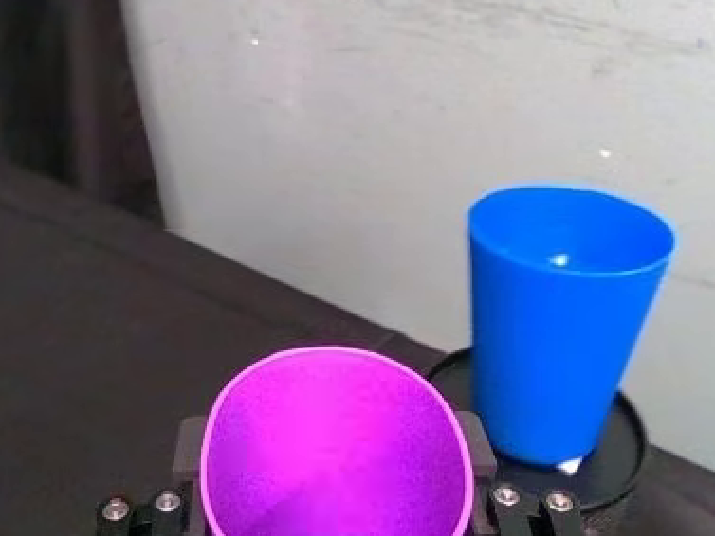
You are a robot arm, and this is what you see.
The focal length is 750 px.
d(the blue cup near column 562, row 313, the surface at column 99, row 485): 25.4 centimeters.
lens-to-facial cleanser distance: Not in this picture.
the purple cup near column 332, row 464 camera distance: 17.4 centimeters.
